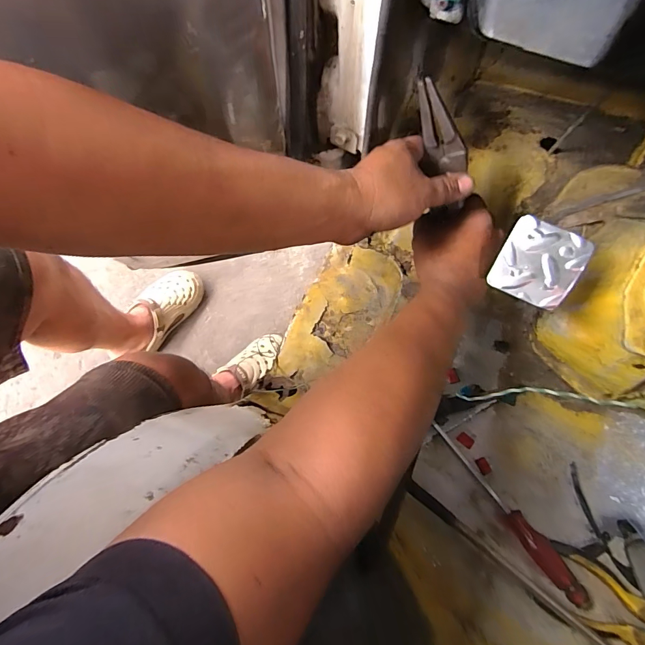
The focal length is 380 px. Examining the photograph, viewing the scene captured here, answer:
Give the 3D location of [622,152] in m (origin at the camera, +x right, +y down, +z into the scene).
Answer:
(0.373, -0.210, 0.474)

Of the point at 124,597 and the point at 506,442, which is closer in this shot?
the point at 124,597

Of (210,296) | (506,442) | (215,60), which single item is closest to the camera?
(215,60)

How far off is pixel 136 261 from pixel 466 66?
0.506 m

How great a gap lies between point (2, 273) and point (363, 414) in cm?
48.6

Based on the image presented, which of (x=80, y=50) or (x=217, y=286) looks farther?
(x=217, y=286)

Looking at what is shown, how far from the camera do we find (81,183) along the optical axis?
0.730 feet

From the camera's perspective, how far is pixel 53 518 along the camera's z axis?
24.0cm

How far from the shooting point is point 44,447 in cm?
35.7

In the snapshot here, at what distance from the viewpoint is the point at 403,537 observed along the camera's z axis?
40.1cm

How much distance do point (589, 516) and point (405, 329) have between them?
1.093 ft

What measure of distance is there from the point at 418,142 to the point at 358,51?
9.7 centimetres

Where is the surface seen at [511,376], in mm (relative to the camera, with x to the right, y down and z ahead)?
(243, 70, 485)

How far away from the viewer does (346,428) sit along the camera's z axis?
0.779 feet

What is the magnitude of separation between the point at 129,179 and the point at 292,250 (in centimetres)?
87.4

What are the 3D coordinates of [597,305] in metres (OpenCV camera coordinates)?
(0.302, -0.018, 0.415)

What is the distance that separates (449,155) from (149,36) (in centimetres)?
26.7

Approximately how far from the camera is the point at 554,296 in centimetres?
36.8

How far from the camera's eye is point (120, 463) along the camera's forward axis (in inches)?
11.05

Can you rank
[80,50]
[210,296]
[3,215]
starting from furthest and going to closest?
[210,296], [80,50], [3,215]

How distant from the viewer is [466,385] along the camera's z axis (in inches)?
19.07

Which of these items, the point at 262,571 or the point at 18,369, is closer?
the point at 262,571

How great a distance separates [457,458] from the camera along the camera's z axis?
0.459m
